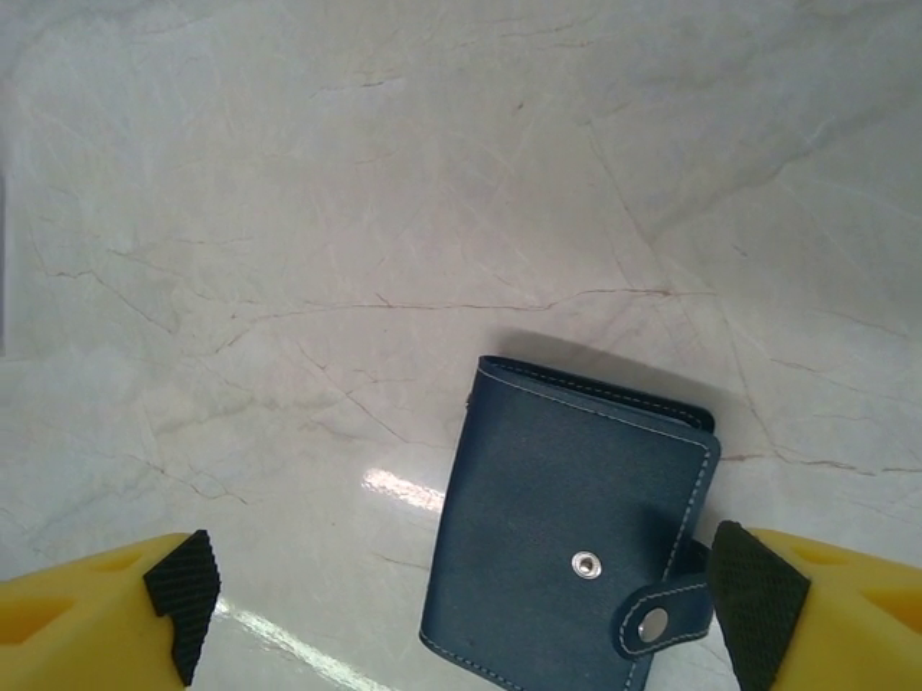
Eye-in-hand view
To line up with the card holder at (576, 540), the gripper must shift right.
